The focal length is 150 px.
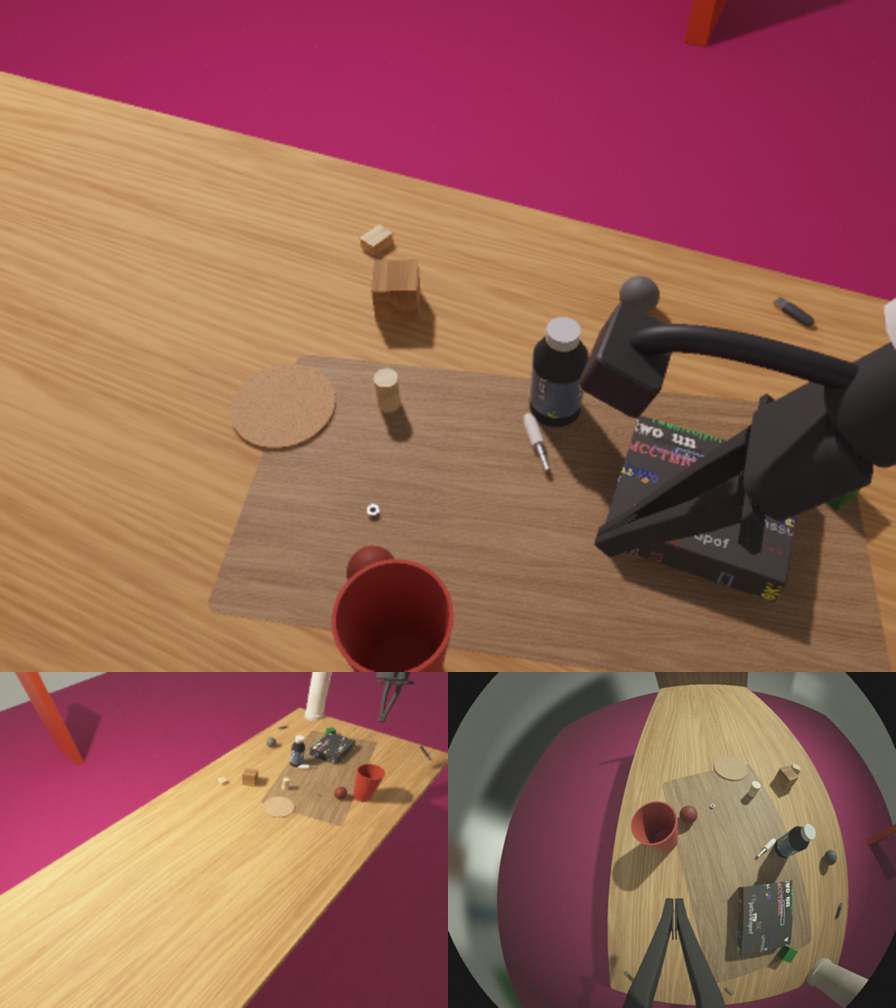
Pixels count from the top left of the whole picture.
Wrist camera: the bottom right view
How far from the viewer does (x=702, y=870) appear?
32.0cm

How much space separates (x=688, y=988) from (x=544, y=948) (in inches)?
86.83

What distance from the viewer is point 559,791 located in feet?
5.973

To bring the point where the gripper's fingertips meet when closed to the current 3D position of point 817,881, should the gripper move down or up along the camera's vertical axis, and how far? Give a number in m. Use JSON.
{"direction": "down", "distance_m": 0.053}

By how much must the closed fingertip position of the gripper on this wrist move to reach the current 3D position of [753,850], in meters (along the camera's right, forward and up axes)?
(0.188, 0.192, 0.029)

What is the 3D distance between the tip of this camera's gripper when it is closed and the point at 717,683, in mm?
1472

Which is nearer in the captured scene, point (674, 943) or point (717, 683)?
point (674, 943)

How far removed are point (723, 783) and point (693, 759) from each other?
0.131m

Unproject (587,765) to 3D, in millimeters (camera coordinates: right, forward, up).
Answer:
(-1296, 1857, 1145)

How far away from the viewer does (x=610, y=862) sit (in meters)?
1.279

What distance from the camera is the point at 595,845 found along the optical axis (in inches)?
53.57

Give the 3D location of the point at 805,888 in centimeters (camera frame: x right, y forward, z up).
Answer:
(33.1, 25.4, -12.1)

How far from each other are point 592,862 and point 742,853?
1.378m

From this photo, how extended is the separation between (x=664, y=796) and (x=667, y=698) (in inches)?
32.95

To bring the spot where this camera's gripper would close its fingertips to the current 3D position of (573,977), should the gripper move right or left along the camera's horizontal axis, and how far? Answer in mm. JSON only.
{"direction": "left", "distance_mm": 1138}

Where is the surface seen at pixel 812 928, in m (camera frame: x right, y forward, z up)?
(0.363, 0.213, -0.228)

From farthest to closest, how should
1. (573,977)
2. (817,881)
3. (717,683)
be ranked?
(573,977) > (717,683) > (817,881)

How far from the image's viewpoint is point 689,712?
54.3 centimetres

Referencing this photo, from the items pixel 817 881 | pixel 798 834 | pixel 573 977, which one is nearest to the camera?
pixel 798 834

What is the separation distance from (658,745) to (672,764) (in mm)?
134

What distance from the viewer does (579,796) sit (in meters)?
1.647

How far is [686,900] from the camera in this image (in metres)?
0.306

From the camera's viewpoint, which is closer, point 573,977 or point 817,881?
point 817,881

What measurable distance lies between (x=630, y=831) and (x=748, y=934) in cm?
36.7

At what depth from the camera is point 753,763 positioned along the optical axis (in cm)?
38.8

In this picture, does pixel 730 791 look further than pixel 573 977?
No

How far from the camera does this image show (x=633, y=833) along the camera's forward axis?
0.259 metres
